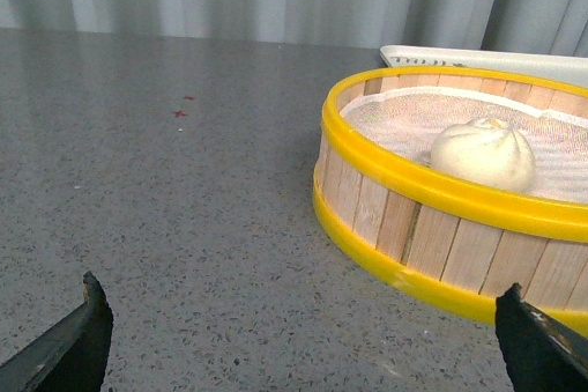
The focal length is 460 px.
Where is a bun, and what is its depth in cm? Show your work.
Location: (483, 154)
Edges: (436, 138), (535, 163)
Span in pixels = sqrt((535 - 436)^2 + (163 - 138)^2) = 102 px
Physical span: about 5.6 cm
Depth = focal length * physical span / span in pixels = 460 * 5.6 / 102 = 25.3 cm
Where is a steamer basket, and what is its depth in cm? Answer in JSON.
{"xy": [432, 236], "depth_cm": 21.1}
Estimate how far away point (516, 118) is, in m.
0.362
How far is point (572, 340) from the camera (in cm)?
8.2
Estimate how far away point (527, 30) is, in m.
0.689
